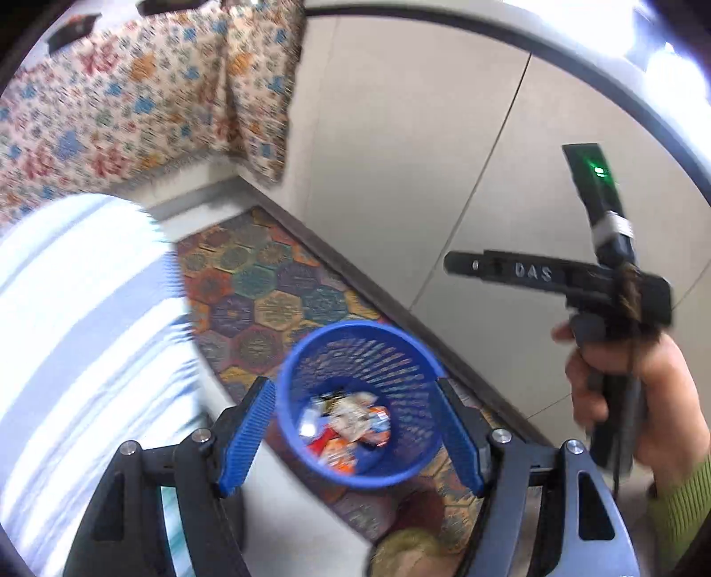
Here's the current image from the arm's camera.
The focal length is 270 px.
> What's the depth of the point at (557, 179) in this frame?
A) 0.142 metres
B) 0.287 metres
B
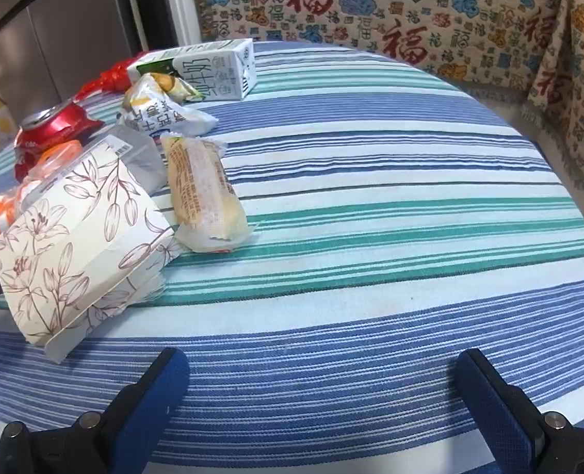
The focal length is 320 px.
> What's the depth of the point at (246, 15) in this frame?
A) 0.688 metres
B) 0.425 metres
A
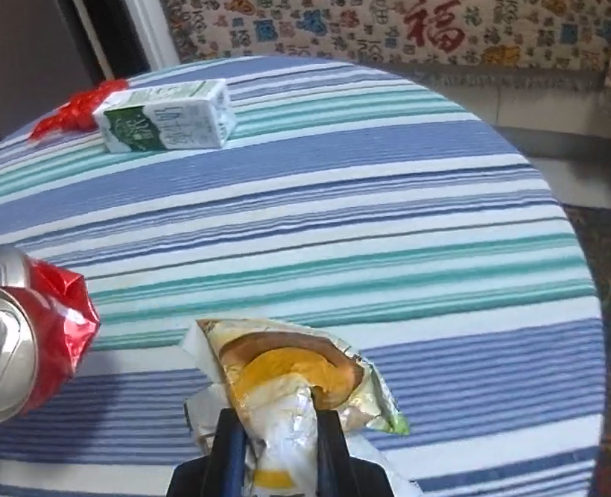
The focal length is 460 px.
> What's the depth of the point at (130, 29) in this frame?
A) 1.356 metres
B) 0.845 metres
B
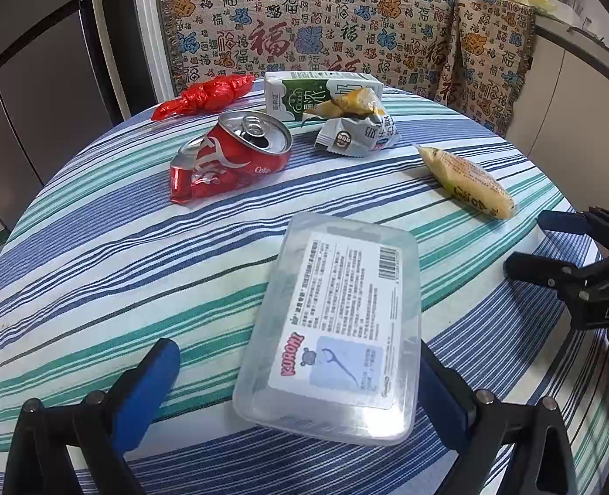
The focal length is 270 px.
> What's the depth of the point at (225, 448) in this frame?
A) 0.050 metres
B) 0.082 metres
B
